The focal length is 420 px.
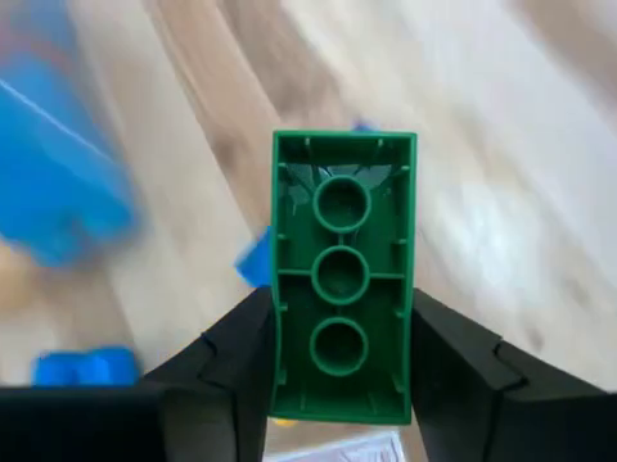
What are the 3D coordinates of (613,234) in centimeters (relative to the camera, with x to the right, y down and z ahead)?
(13.2, 0.1, 18.3)

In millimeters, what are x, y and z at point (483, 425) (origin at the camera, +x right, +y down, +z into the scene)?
(27, 30, 64)

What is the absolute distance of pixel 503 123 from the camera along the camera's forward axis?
204 mm

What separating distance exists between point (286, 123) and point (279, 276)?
0.153m

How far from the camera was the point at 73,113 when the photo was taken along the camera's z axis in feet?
0.843

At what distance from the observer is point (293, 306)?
98mm

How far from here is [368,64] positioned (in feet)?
0.745

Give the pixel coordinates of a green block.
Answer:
(345, 330)

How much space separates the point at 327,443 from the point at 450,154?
147 millimetres

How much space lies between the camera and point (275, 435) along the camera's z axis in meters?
0.198

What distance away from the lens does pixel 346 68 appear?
0.230 metres

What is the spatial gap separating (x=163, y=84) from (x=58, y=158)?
0.085m

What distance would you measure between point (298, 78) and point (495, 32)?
0.104 metres

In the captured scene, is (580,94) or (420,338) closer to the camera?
(420,338)

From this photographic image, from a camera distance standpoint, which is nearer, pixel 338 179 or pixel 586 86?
pixel 338 179

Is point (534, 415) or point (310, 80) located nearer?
point (534, 415)

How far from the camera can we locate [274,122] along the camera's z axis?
23.3 centimetres

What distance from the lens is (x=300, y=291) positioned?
3.89 inches
